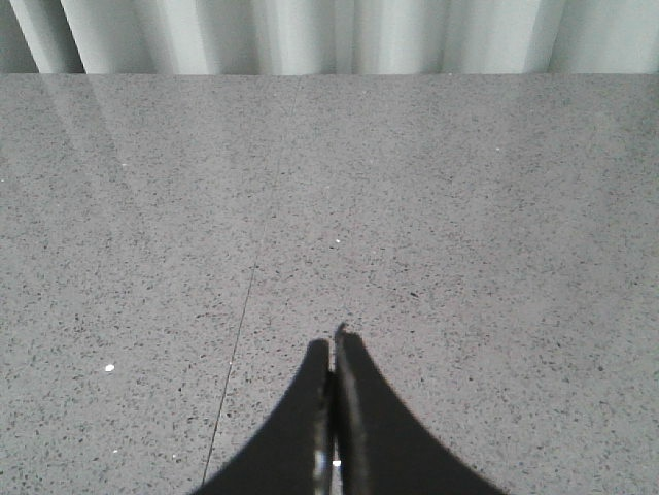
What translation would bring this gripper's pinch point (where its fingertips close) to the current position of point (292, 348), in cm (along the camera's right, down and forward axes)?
(-2.5, 4.4, 22.5)

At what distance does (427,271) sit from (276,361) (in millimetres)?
135

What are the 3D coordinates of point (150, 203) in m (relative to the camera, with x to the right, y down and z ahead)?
(-0.158, -0.029, 0.459)

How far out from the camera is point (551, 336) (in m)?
0.343

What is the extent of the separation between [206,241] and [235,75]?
308 mm

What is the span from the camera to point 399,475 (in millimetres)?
64

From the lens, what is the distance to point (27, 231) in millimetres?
436

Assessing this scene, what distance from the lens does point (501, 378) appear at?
321 mm

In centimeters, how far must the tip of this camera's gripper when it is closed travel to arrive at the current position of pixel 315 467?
5.0

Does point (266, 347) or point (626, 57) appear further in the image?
point (626, 57)

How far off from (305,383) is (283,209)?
361 mm

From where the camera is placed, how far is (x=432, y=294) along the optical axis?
1.222ft

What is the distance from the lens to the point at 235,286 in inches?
15.09

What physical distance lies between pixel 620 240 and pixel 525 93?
24.7cm

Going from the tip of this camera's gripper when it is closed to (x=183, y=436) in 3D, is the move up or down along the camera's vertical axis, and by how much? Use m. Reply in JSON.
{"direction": "down", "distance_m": 0.086}

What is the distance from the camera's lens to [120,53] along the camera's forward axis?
2.165 ft

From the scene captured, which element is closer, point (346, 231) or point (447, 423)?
point (447, 423)

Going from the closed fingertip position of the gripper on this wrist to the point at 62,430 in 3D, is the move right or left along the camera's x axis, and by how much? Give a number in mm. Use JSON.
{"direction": "left", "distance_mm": 160}

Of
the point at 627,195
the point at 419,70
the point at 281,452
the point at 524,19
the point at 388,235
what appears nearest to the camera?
the point at 281,452

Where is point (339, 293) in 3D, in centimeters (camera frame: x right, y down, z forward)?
(1.0, 4.3, 37.5)

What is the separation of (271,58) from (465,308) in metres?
0.437

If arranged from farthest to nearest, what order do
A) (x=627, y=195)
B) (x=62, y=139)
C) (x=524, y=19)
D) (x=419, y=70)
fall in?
(x=419, y=70), (x=524, y=19), (x=62, y=139), (x=627, y=195)

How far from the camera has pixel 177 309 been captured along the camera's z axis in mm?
368

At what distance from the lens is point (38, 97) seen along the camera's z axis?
0.615 metres

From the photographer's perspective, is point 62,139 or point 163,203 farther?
point 62,139

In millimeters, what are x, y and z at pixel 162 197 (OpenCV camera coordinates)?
(-150, -35, 466)

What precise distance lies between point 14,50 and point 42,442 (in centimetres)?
58.5
